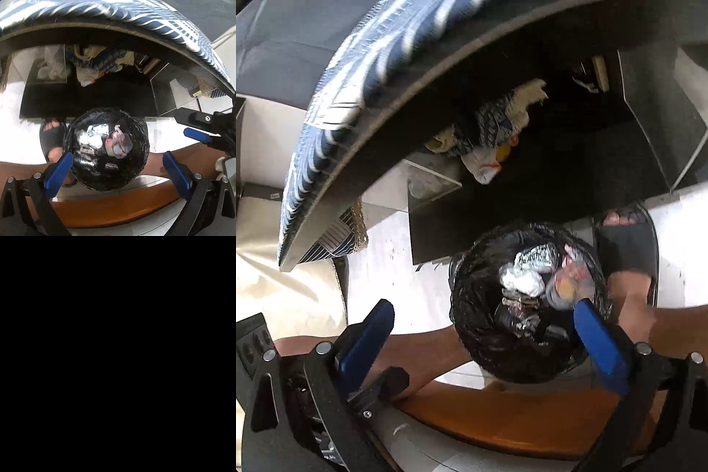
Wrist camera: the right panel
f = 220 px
Query: Estimate the true distance between the trash at [544, 275] and point [468, 377]. (in cm) Leave out the unit.
Result: 36.5
Query: Estimate the true distance between point [455, 344] and point [563, 327]. (in cm) Leave out the unit.
Result: 18.9
Query: Estimate the true distance between point [448, 421] and point [430, 343]. (in cm) Leave out the unit.
Result: 13.8
Query: Estimate the true distance between point [479, 169] and point [583, 189]. (in cm) Leave out the unit.
Result: 20.5
Query: For this image, determine the depth of the trash at [544, 275]. (in cm) Leave out the unit.
Result: 39.2
Query: Depth reading at point [583, 189] (cm)? Leave out the unit.
Result: 34.3
Query: Next: point [430, 343] or point [468, 377], which is closer to the camera?
Result: point [430, 343]
